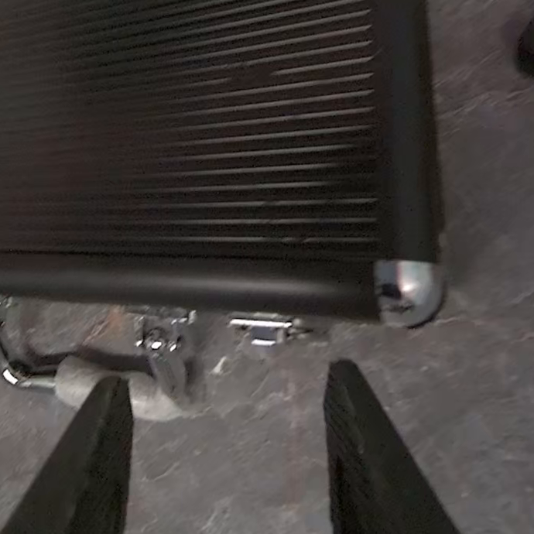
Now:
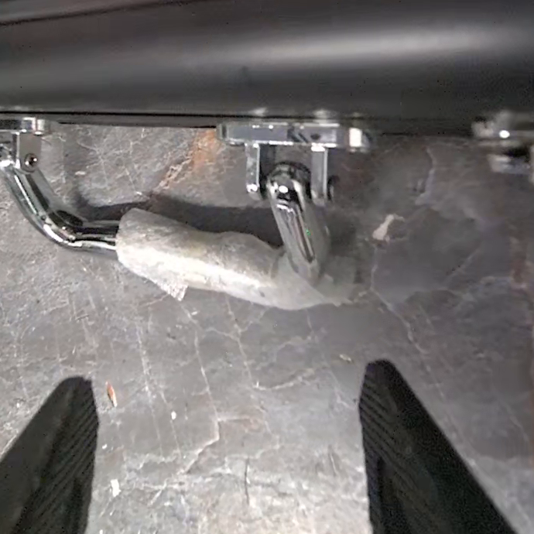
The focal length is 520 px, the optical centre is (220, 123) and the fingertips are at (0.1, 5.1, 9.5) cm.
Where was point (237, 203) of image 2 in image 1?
[134, 352]
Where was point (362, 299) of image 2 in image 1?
[207, 412]
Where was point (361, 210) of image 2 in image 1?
[208, 354]
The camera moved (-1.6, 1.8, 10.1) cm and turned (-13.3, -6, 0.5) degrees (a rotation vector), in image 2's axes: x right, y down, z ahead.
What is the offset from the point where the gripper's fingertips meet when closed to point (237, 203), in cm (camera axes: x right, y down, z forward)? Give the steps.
Same point in image 1: (134, 352)
Lens distortion: small
Without the rotation = (134, 352) rotated by (13.3, 6, -0.5) degrees = (195, 218)
Shift in x = 195 − 237 = -42 px
Pixels from centre = 195 − 220 = -25 px
Depth = (focal length × move right − pixels from centre × move ahead) ÷ shift = (520 × (-1.6) − (-25) × 10.1) ÷ (-42) = (-832 − (-252.5)) ÷ (-42) = -579.5 ÷ (-42) = 13.8 cm
Right of the camera = (x − centre x) × depth ÷ focal length = (237 − 220) × 13.8 ÷ 520 = 0.5 cm
Down from the camera = (y − centre y) × depth ÷ focal length = (203 − 123) × 13.8 ÷ 520 = 2.1 cm
From the fingertips = (right, down, depth) − fingertips = (0.5, 2.1, 13.8) − (0.1, 5.1, 9.5) = (0.4, -3.0, 4.3) cm
Would closing now pinch that exact spot? no
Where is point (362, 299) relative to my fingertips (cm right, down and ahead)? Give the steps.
Same point in image 1: (207, 412)
Lens distortion: small
Without the rotation = (207, 412) rotated by (13.3, 6, -0.5) degrees = (262, 270)
Shift in x = 262 − 362 = -100 px
Pixels from centre = 262 − 220 = 42 px
Depth = (focal length × move right − pixels from centre × move ahead) ÷ shift = (520 × (-1.6) − 42 × 10.1) ÷ (-100) = (-832 − 424.2) ÷ (-100) = -1256.2 ÷ (-100) = 12.6 cm
Right of the camera ≈ 3.4 cm
Down from the camera ≈ 4.0 cm
From the fingertips = (right, down, depth) − fingertips = (3.4, 4.0, 12.6) − (0.1, 5.1, 9.5) = (3.3, -1.1, 3.1) cm
Would closing now pinch that exact spot? no
